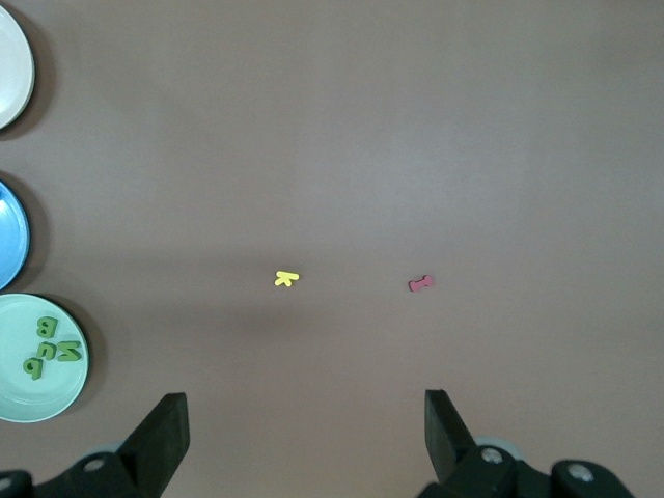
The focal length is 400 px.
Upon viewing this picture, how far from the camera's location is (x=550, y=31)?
56.5cm

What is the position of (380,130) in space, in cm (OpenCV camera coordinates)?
(6.7, -17.5, 58.1)

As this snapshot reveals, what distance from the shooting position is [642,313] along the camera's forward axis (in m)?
0.603

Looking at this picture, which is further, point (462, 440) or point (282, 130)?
point (282, 130)

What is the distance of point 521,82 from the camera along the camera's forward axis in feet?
1.878

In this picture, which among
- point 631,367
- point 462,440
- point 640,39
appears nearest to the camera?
point 462,440

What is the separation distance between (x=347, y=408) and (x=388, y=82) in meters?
0.492

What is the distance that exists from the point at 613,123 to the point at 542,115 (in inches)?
4.13

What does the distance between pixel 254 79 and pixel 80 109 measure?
0.260 metres

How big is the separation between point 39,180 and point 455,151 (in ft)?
2.025

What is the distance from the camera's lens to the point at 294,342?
2.010 feet

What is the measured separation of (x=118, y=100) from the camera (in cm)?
58.1

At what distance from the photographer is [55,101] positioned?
581 millimetres

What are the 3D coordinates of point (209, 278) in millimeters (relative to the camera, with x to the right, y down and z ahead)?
(-189, 42, 604)

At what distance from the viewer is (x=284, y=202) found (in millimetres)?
593

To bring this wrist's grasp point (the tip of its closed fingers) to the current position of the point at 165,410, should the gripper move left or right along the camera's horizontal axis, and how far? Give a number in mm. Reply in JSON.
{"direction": "left", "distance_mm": 44}

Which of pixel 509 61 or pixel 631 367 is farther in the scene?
pixel 631 367

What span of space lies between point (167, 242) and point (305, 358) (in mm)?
272

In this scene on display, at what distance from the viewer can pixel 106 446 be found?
2.076ft

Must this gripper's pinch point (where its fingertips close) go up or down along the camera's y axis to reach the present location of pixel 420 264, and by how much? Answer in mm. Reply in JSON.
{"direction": "up", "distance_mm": 40}

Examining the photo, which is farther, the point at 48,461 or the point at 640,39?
the point at 48,461

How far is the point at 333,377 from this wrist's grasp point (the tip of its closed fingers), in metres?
0.474

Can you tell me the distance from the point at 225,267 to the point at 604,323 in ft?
1.903

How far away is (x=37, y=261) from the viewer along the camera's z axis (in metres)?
0.605

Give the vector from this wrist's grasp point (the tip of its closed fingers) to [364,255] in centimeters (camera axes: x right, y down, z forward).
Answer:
(5.6, -5.2, 43.5)

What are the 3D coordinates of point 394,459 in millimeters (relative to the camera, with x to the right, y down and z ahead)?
(96, 329, 630)

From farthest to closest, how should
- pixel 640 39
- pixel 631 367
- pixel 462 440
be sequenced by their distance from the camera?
1. pixel 631 367
2. pixel 640 39
3. pixel 462 440
